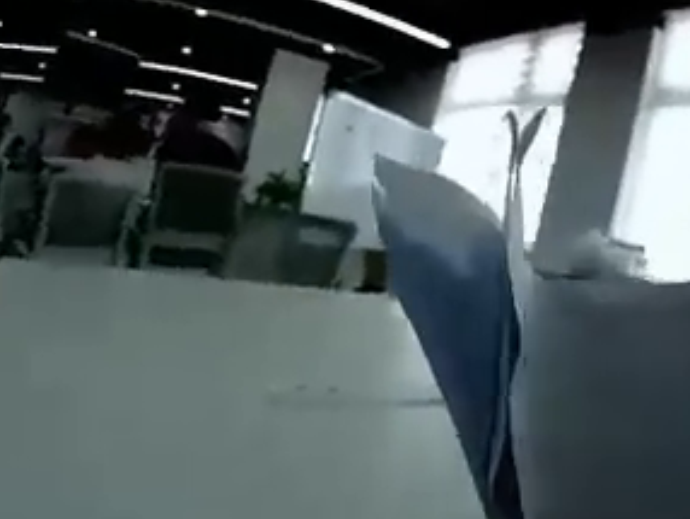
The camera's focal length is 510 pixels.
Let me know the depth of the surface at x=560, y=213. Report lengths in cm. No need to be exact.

313 cm.

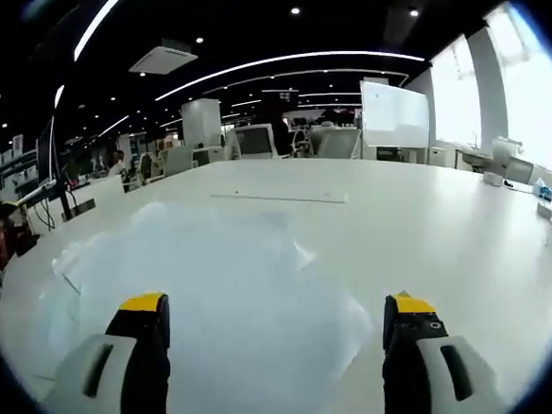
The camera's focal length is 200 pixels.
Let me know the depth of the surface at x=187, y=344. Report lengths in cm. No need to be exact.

10 cm.

